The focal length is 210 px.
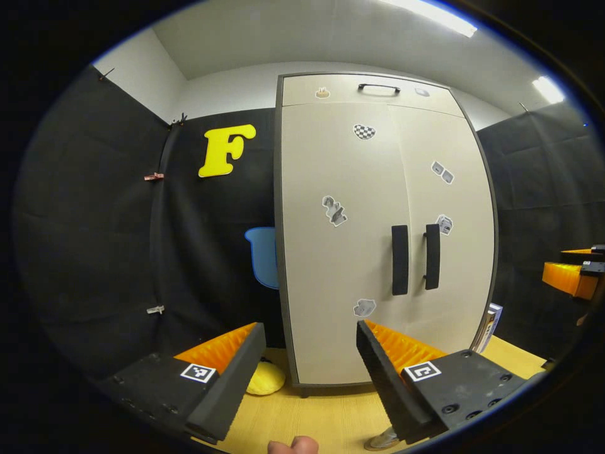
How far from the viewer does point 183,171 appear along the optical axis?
2.814 feet

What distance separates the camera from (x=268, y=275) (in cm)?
88.7

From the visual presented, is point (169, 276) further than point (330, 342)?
Yes

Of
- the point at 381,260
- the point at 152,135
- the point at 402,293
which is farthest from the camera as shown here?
the point at 152,135

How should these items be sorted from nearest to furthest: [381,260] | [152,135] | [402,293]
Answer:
[402,293]
[381,260]
[152,135]

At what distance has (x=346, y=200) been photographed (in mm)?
386

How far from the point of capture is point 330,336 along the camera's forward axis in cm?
37.7

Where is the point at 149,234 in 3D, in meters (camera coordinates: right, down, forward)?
(-0.717, 0.035, 0.748)

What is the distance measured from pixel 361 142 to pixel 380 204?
6.30 inches

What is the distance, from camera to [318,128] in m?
0.40

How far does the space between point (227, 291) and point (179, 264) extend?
275 millimetres

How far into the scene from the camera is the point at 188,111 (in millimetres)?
935

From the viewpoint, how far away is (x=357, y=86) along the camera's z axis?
0.41 meters

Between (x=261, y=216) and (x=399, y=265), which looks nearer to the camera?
(x=399, y=265)

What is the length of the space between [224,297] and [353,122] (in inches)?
36.88

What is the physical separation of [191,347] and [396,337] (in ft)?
3.67

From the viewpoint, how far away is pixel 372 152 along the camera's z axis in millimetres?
386

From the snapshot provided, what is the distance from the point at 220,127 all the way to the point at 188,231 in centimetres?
66.0

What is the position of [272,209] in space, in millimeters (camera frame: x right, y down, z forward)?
(-136, -93, 906)

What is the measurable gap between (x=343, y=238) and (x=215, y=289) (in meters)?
0.75

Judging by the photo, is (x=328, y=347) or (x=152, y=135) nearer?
(x=328, y=347)

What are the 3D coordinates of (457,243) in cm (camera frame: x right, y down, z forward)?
(34.9, 4.0, 35.7)

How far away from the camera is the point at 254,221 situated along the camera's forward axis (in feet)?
2.94
